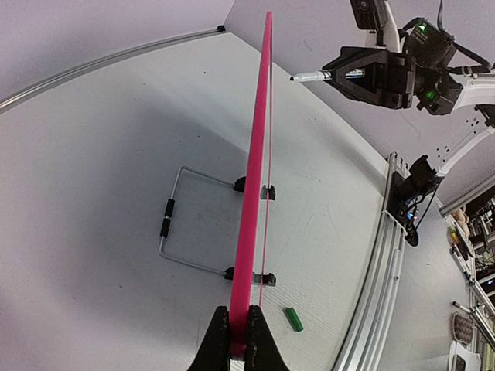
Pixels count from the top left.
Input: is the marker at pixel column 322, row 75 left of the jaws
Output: No
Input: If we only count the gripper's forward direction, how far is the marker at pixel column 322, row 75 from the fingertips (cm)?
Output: About 18.9 centimeters along the axis.
